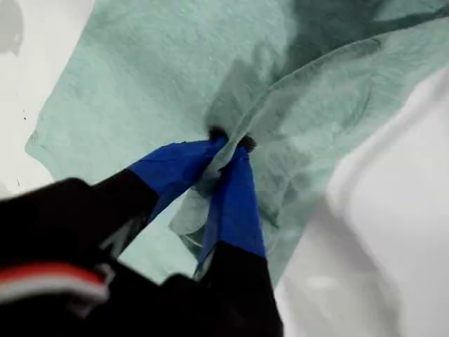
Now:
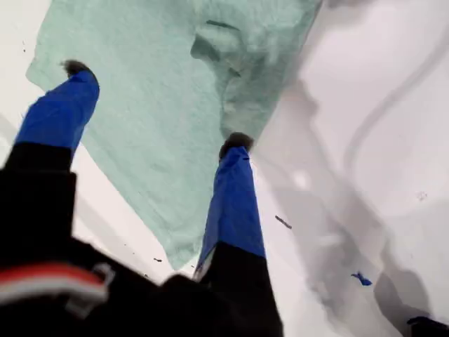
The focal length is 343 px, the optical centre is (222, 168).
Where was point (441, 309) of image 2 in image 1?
out of view
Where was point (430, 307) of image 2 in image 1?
out of view
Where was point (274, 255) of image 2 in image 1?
out of view
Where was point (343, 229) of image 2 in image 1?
out of view
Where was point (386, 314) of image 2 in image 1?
out of view
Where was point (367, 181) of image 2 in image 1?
out of view
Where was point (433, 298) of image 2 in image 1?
out of view
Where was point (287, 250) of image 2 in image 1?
out of view
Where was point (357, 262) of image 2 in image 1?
out of view
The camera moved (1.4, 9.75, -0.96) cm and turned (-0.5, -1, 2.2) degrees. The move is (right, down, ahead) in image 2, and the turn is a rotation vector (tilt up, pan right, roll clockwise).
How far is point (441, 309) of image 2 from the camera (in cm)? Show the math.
In image 1: out of view, so can't triangulate
Depth by eye: about 23.8 cm
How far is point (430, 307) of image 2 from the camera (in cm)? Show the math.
In image 1: out of view, so can't triangulate
Depth by eye: about 24.1 cm
